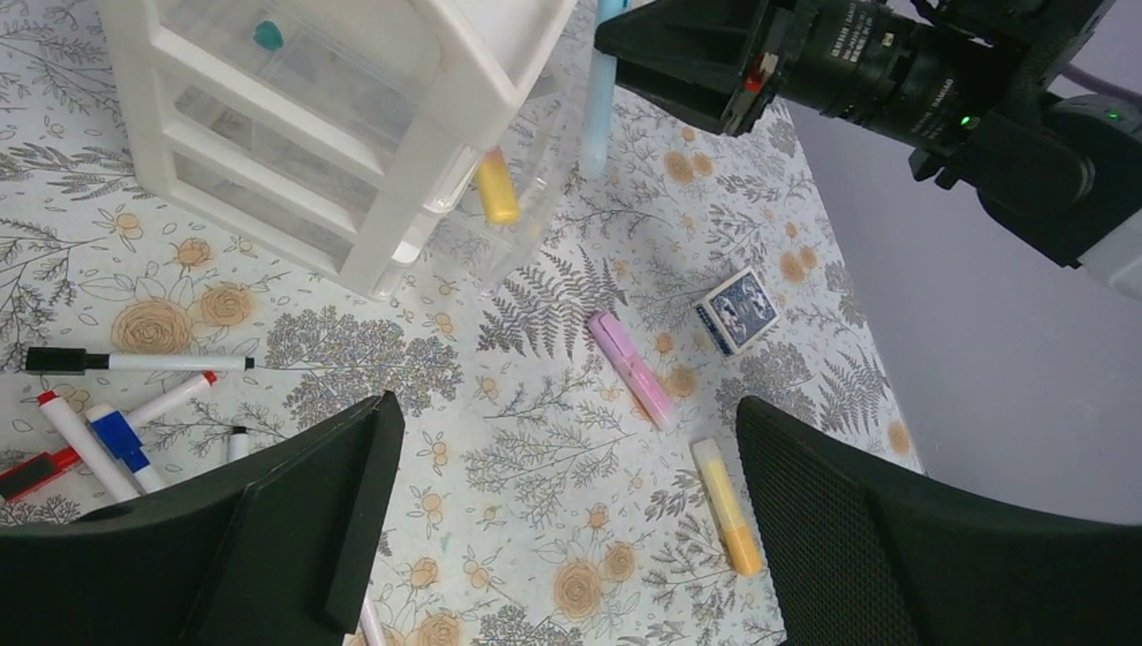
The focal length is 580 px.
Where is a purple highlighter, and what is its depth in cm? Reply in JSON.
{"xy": [605, 326], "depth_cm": 49.2}
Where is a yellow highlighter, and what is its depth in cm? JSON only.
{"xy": [707, 456], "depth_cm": 51.3}
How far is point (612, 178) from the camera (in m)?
0.572
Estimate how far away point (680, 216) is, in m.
0.606
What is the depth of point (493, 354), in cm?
44.8
